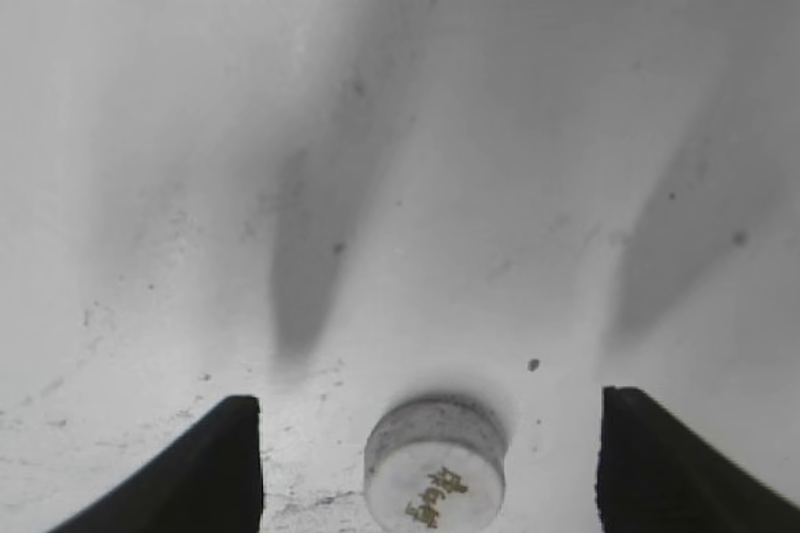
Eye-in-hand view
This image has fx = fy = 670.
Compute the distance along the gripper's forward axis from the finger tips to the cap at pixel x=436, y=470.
Close to 7 millimeters.
